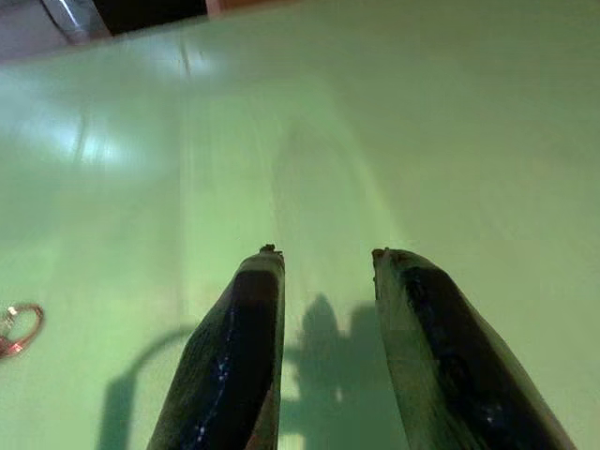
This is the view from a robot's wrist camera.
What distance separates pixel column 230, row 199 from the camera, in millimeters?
Approx. 218 millimeters
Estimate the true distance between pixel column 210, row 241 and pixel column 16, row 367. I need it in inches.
Approx. 4.2 inches
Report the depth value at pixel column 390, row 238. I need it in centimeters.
Approx. 19.1 centimeters
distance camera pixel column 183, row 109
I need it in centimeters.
Approx. 27.4 centimeters
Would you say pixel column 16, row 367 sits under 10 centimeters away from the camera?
No
